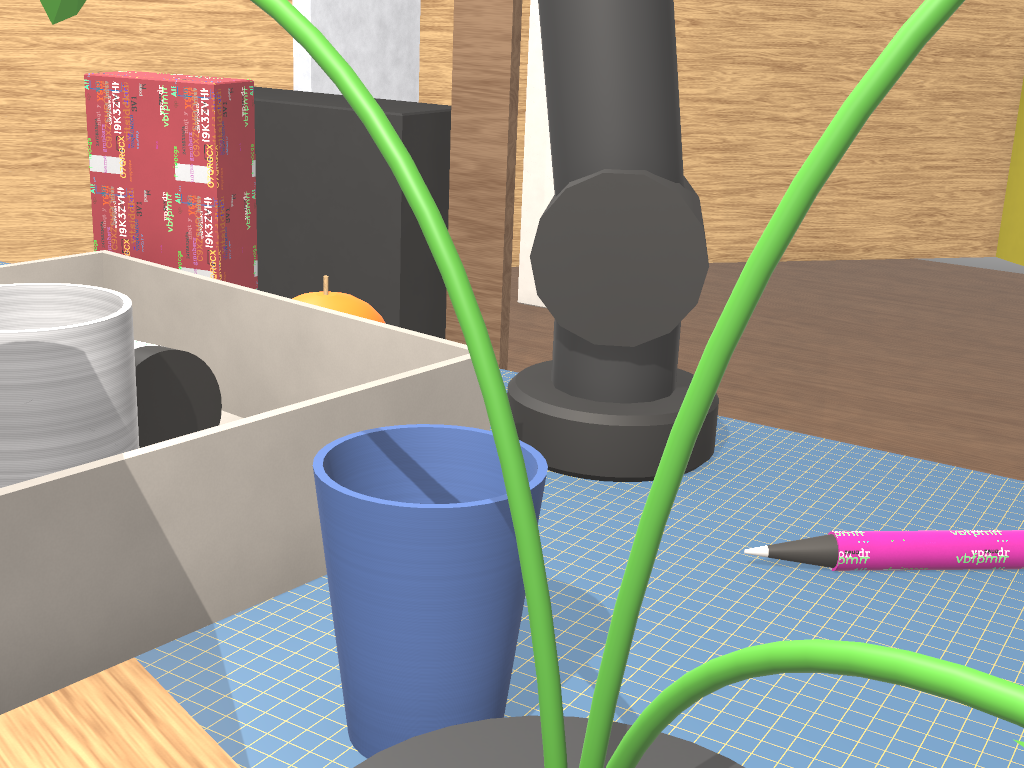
What is the distance between the camera and the cup at (x=421, y=576), in centimetres? Tell me briefly.
Around 36.3 cm.
Give the 3D distance separating the spot at (x=312, y=394) and the cup at (x=421, y=576). Measure in centimetres. Tell me briefly.
The distance is about 30.2 cm.
I wonder if the spot at (x=312, y=394) is further away from the camera than the spot at (x=526, y=678).
yes
For this image, determine the depth of the spot at (x=174, y=203). Measure in centimetres. Tell me briefly.
The depth is 72.6 cm.
